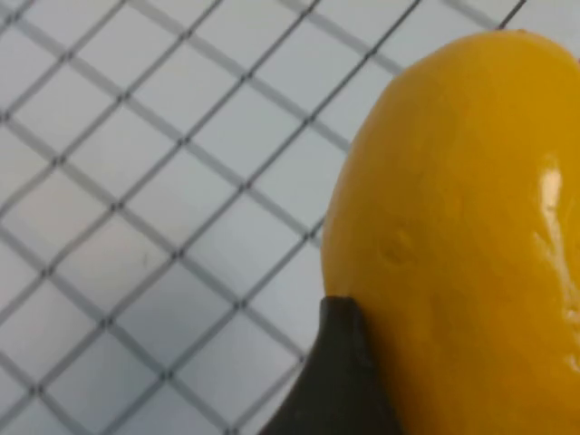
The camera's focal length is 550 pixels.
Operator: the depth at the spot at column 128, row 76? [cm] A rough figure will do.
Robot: Somewhere near 28 centimeters.
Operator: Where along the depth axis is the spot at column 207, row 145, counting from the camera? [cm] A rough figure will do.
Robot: The spot at column 207, row 145 sits about 27 centimeters away.
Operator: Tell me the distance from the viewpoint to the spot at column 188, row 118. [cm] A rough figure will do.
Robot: Estimated at 27 centimeters.
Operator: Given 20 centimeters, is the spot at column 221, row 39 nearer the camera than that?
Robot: no
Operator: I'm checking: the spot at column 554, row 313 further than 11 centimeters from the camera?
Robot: no
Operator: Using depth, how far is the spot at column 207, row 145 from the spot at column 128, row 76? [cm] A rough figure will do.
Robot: Roughly 6 centimeters.
